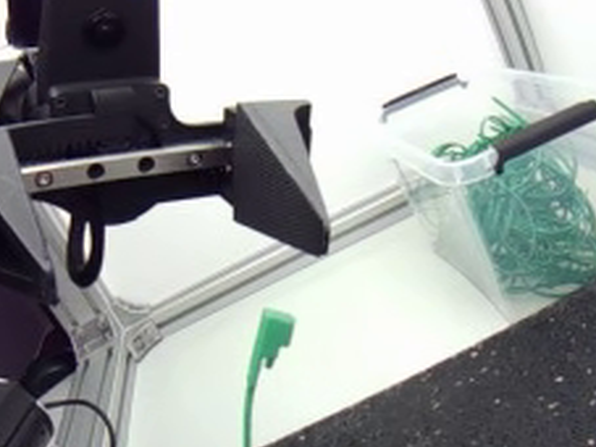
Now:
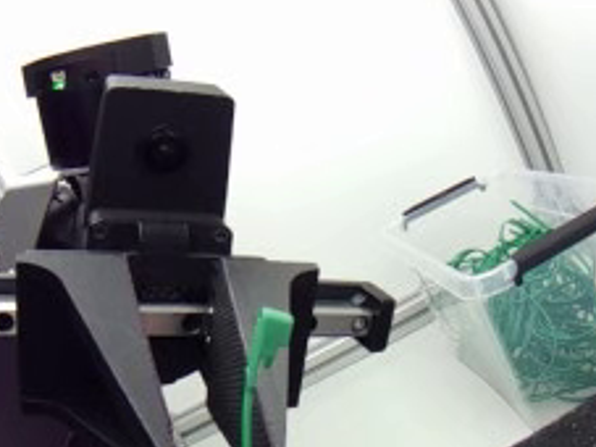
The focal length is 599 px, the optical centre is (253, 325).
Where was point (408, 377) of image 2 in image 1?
[388, 267]
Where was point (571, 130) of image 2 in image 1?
[555, 35]
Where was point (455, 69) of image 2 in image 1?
out of view
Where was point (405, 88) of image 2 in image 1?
out of view
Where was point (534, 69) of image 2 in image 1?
out of view
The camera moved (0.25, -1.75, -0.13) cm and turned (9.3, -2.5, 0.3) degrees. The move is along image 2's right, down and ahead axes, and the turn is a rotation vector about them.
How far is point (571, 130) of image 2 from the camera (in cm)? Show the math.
In image 1: (555, 35)
Lens distortion: too large to triangulate
Depth by eye: about 70.7 cm
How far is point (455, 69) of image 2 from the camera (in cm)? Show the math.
In image 1: out of view, so can't triangulate
Depth by eye: about 75.8 cm
